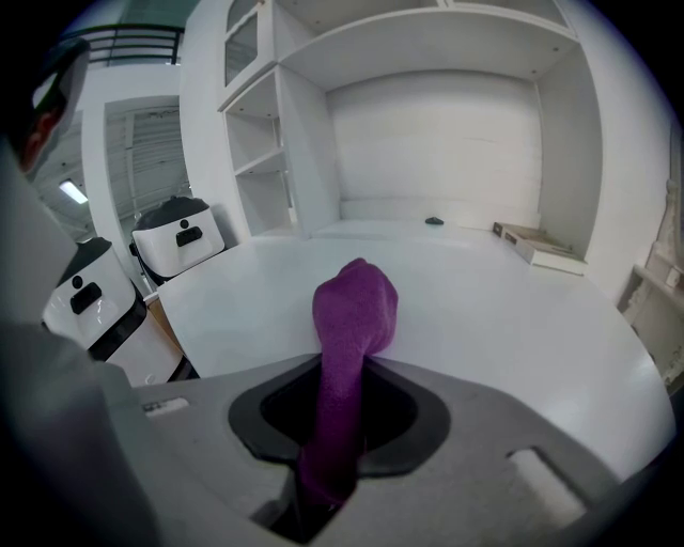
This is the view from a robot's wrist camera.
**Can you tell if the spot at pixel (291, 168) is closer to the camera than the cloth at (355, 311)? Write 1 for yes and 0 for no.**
0

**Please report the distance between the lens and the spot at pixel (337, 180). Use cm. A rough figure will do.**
about 53 cm

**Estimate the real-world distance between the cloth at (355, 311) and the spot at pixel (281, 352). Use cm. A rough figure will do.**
about 8 cm

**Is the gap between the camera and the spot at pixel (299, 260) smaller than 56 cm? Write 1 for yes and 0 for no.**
1

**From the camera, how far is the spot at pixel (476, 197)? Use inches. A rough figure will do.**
about 15 in

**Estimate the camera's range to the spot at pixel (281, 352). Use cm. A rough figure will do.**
about 13 cm

